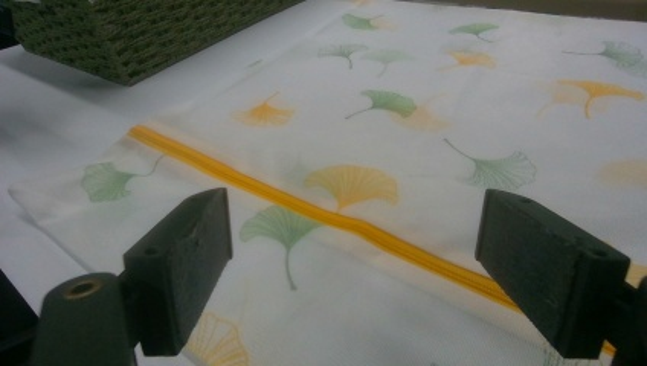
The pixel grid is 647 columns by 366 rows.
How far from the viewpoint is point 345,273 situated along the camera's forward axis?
0.532 ft

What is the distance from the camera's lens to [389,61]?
0.359 metres

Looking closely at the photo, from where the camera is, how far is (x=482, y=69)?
0.336m

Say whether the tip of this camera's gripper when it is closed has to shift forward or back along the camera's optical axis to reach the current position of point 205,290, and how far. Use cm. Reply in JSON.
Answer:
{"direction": "back", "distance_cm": 3.1}

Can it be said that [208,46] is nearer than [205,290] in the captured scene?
No

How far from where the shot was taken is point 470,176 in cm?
21.4

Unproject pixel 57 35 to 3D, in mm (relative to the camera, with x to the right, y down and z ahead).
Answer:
(-297, -164, 368)

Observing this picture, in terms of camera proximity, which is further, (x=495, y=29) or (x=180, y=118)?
(x=495, y=29)

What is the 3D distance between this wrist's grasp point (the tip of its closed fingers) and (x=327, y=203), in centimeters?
9.0

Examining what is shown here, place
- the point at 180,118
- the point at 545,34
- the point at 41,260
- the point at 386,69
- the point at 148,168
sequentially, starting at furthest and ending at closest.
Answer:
the point at 545,34 → the point at 386,69 → the point at 180,118 → the point at 148,168 → the point at 41,260

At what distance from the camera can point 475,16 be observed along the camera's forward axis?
45.3 centimetres

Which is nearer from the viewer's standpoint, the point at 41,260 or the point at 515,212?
the point at 515,212

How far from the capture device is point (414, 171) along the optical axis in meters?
0.220

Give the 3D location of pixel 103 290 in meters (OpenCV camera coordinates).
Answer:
(-0.040, 0.020, 0.060)

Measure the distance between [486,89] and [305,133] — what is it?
0.576 feet

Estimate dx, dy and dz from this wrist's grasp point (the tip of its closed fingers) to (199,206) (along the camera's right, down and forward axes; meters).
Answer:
(-0.040, 0.000, -0.028)

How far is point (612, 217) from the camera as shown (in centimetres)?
18.4

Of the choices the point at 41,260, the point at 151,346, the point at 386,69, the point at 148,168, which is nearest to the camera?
the point at 151,346

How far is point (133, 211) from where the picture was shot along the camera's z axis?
207 millimetres

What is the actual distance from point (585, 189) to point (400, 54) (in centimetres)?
24.1

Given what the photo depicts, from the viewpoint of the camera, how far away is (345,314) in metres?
0.145

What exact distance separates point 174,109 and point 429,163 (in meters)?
0.231

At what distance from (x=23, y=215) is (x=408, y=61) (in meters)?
0.354

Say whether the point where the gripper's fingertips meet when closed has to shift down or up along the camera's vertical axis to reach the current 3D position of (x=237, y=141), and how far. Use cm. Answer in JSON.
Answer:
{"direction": "up", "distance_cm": 3.9}

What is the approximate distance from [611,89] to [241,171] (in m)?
0.328

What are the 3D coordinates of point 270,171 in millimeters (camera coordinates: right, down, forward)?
(-36, -8, 228)

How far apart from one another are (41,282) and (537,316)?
220 mm
